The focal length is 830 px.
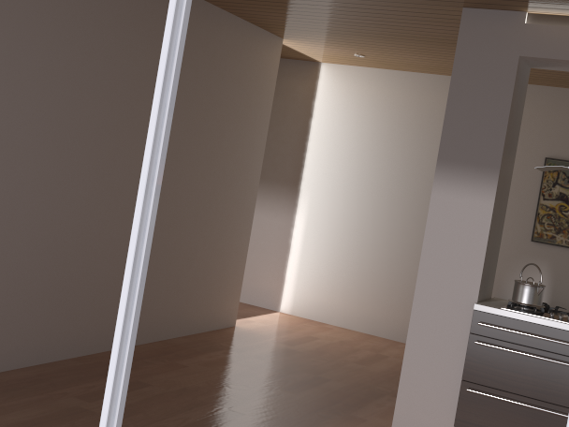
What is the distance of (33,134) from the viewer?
5.05 m

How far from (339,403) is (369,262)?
293cm

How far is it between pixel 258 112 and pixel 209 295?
5.53 ft

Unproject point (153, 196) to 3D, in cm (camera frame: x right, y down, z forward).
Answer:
(-32, -4, 203)

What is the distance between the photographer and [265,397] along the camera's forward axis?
5558 mm

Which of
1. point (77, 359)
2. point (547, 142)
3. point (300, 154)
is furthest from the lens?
point (300, 154)

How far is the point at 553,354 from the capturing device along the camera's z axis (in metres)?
4.78

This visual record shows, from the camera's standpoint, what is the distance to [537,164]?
25.5 feet

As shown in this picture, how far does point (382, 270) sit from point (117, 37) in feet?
13.0

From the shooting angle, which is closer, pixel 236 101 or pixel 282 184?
pixel 236 101

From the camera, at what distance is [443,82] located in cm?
819

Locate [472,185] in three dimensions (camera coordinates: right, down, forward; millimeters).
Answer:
(1159, -171, 5090)

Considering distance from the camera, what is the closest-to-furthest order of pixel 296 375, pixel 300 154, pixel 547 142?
pixel 296 375 < pixel 547 142 < pixel 300 154

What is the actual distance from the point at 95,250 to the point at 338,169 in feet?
11.5

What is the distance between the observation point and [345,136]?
28.4 ft

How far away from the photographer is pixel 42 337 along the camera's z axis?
5458 mm

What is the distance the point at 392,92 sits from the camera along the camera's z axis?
8424 mm

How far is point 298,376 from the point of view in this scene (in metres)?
6.25

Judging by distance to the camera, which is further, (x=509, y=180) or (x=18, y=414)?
(x=509, y=180)

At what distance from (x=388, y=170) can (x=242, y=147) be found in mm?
1810

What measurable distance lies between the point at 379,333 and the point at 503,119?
387 cm

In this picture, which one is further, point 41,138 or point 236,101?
point 236,101

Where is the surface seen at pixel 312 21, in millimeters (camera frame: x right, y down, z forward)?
(218, -1515, 6486)
